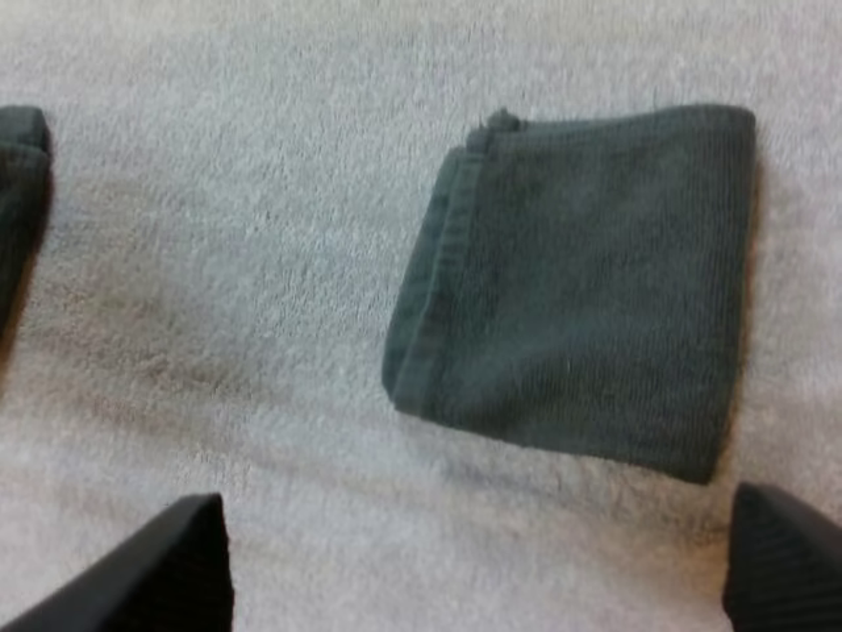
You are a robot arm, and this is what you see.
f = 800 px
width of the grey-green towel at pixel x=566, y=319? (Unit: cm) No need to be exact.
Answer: Best guess: 15 cm.
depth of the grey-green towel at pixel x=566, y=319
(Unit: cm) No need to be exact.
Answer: Somewhere near 36 cm.
